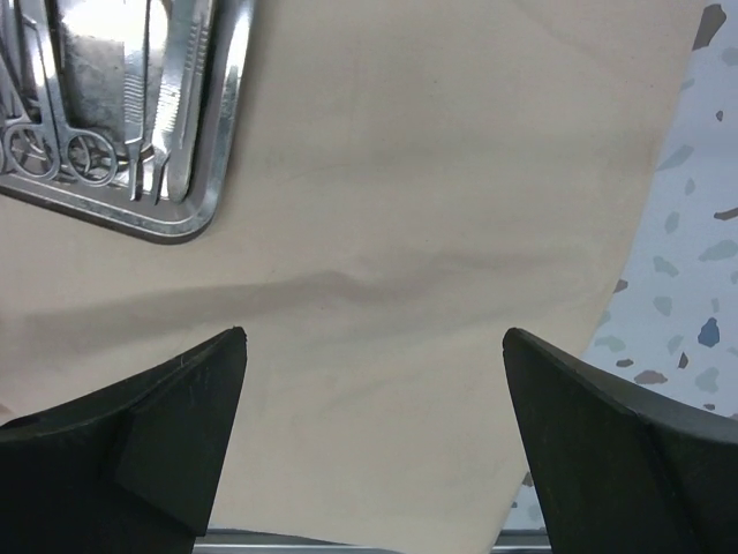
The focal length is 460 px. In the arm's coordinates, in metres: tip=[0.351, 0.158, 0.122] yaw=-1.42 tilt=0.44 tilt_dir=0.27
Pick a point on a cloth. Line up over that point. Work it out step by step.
Cloth: at (442, 161)
Going straight down, the gripper lands at: (387, 230)
Offset right in the image ≈ 0.028 m
Offset up in the image ≈ 0.038 m
Image right, in the arm's axes = (cos(yaw), sin(yaw)) = (cos(-1.42), sin(-1.42)) = (0.150, -0.989)
Image up, in the arm's axes = (-sin(yaw), cos(yaw)) = (0.989, 0.150)
Move = offset right × image right + offset up × image up = 0.028 × (0.150, -0.989) + 0.038 × (0.989, 0.150) = (0.042, -0.022) m
Goal = tip + move = (0.351, 0.158) + (0.042, -0.022) = (0.393, 0.136) m
Distance to move = √(0.042² + (-0.022)²) = 0.047 m
Lined up to begin with (within 0.02 m)? 0.047 ≥ 0.02, so no
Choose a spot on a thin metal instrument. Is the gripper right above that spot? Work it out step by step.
Thin metal instrument: at (140, 39)
Going straight down, the gripper lands at: (387, 230)
Offset right in the image ≈ -0.115 m
Offset up in the image ≈ 0.094 m
Image right, in the arm's axes = (cos(yaw), sin(yaw)) = (cos(-1.42), sin(-1.42)) = (0.150, -0.989)
Image up, in the arm's axes = (-sin(yaw), cos(yaw)) = (0.989, 0.150)
Move = offset right × image right + offset up × image up = -0.115 × (0.150, -0.989) + 0.094 × (0.989, 0.150) = (0.076, 0.128) m
Goal = tip + move = (0.351, 0.158) + (0.076, 0.128) = (0.427, 0.286) m
Distance to move = √(0.076² + 0.128²) = 0.149 m
Lined up (within 0.02 m)? 0.149 ≥ 0.02, so no
